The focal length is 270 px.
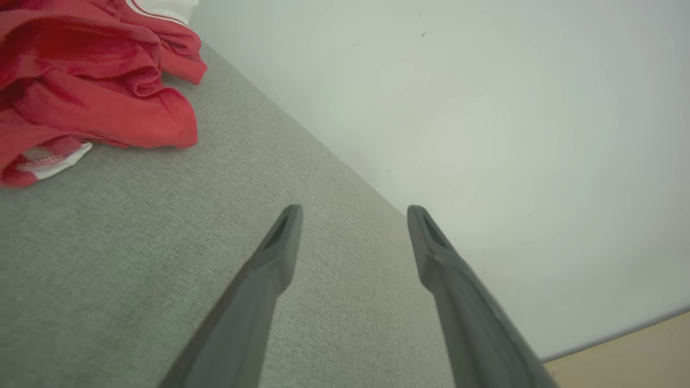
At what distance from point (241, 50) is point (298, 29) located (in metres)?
0.12

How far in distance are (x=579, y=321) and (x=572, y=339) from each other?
0.15m

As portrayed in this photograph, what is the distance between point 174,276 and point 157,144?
95 mm

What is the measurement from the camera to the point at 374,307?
26.5 centimetres

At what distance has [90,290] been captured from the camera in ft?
0.42

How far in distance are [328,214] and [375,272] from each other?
0.09m

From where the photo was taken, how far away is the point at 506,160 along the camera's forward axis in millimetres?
641

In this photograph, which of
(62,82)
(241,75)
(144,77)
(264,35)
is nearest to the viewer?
(62,82)

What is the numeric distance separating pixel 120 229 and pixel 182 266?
4.1cm

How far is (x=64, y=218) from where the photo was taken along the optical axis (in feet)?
0.45

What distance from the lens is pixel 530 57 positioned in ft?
1.69

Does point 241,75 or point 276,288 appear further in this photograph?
point 241,75

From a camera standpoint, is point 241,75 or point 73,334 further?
point 241,75

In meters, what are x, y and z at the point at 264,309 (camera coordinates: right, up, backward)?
(-0.022, -0.034, -0.072)

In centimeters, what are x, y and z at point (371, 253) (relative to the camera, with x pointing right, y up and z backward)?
(3.2, -8.2, -31.9)

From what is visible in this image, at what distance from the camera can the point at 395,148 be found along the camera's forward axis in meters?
0.63

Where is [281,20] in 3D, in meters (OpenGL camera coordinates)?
(-0.120, 0.311, -0.491)

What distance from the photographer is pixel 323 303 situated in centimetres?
22.4

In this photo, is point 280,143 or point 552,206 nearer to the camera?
point 280,143

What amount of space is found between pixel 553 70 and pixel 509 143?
167 millimetres

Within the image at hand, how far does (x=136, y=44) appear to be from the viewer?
17.8 centimetres

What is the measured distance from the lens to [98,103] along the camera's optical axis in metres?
0.16

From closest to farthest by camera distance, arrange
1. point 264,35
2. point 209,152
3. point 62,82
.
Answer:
point 62,82 < point 209,152 < point 264,35
